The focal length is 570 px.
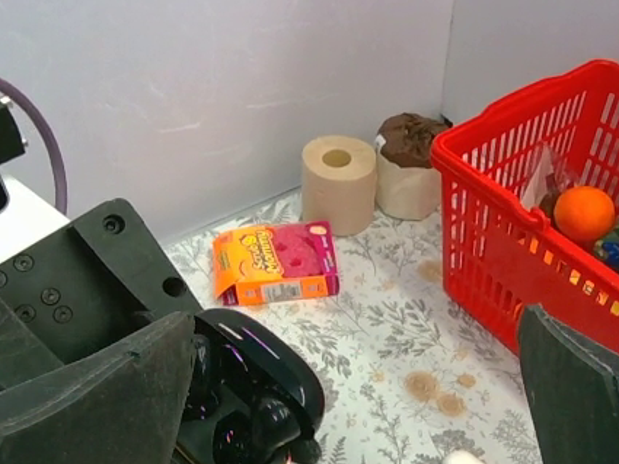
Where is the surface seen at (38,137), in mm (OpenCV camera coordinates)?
(-318, -111, 706)

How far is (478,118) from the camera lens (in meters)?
0.623

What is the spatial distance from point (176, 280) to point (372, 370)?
1.646ft

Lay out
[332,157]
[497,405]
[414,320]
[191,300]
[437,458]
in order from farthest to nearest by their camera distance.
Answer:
1. [332,157]
2. [414,320]
3. [497,405]
4. [437,458]
5. [191,300]

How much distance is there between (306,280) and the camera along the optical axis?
2.428 feet

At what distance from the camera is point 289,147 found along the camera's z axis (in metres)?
0.921

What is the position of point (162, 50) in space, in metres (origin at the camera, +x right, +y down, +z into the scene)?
(-0.177, -0.221, 0.721)

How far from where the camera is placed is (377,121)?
3.253 ft

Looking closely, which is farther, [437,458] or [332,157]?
[332,157]

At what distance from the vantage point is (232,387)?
0.575ft

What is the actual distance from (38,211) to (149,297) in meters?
0.060

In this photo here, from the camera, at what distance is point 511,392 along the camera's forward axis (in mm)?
648

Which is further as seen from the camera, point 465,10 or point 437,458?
point 465,10

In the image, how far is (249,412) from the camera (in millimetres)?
171

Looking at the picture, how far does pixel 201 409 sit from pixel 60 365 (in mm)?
54

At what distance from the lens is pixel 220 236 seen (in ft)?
2.643

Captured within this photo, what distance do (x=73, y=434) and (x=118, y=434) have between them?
16 mm

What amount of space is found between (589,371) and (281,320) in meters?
0.653

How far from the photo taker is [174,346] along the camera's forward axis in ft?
0.440

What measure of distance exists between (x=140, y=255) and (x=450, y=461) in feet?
1.548

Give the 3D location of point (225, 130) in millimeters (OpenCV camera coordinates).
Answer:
(-119, -145, 839)

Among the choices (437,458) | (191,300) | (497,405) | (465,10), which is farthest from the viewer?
(465,10)

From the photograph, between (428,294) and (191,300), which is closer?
(191,300)
